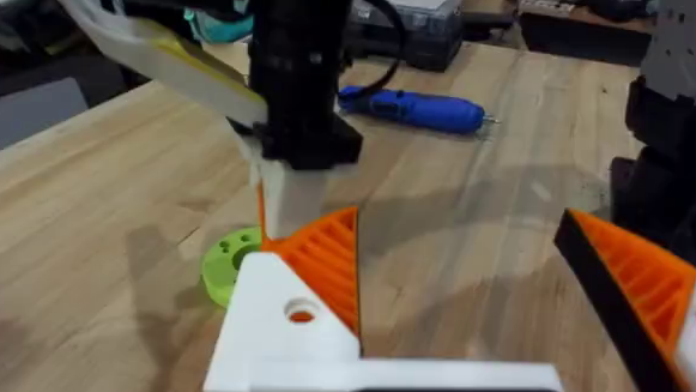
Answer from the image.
- How far does the camera sit from the point at x=65, y=356? A rough figure will do.
- 32 cm.
- What is the distance between the camera and the point at x=174, y=79? A rough figure will do.
- 23 cm.
- Distance of the point at x=183, y=211 from the lens? A rough figure will do.
- 46 cm.
- Which is closer to where the photo was taken from, the point at x=433, y=113 or the point at x=666, y=386?
- The point at x=666, y=386.
